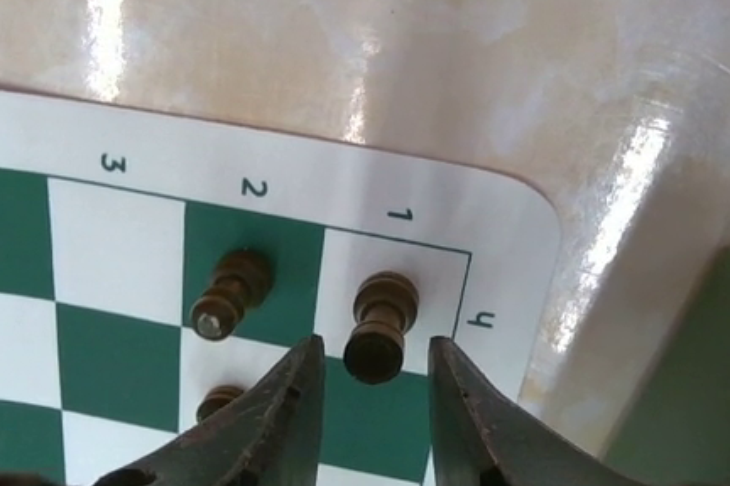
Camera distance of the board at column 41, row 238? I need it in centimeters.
17.7cm
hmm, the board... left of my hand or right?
Left
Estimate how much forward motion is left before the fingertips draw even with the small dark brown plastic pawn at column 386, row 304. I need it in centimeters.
1.5cm
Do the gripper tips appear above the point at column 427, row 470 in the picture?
Yes
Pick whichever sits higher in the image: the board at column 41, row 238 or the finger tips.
The board at column 41, row 238
